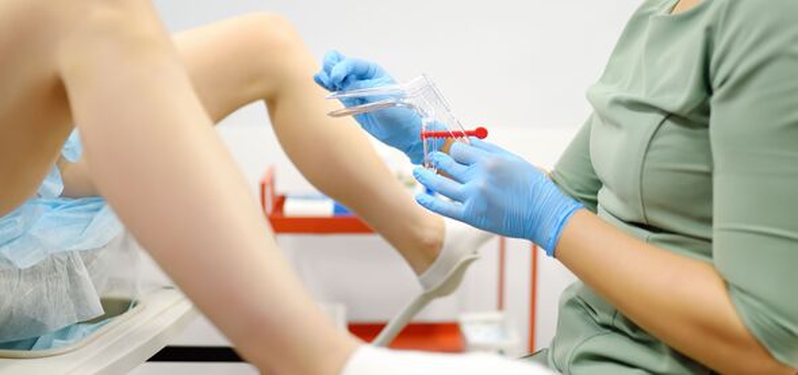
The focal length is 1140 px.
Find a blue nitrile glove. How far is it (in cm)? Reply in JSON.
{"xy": [497, 194], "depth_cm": 112.9}
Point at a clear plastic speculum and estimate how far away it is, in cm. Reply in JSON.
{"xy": [411, 100], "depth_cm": 126.8}
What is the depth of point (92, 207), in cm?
127.3
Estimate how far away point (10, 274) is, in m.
1.156
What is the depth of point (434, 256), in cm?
145.4
